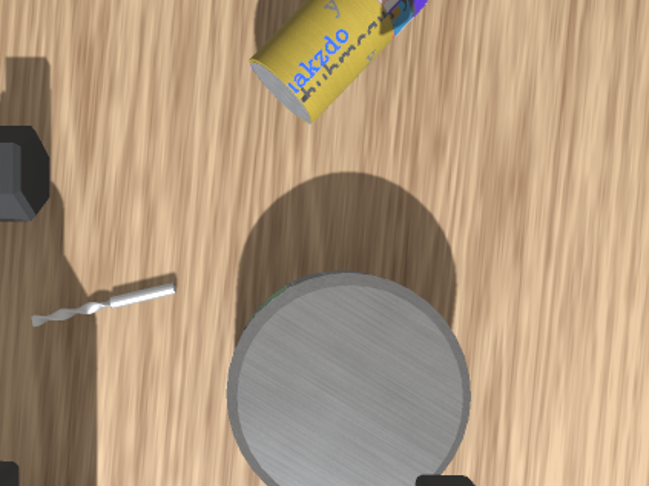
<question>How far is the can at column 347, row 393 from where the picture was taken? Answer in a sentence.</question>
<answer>The can at column 347, row 393 is at a depth of 20.9 cm.</answer>
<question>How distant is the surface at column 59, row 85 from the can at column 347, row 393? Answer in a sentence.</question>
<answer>Between the can at column 347, row 393 and the surface at column 59, row 85, the distance is 16.4 cm.</answer>
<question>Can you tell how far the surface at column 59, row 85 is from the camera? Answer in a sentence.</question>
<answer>From the lens, the surface at column 59, row 85 is about 23.6 cm away.</answer>
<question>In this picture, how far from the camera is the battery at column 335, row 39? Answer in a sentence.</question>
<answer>Seen from the camera, the battery at column 335, row 39 lies at a depth of 21.2 cm.</answer>
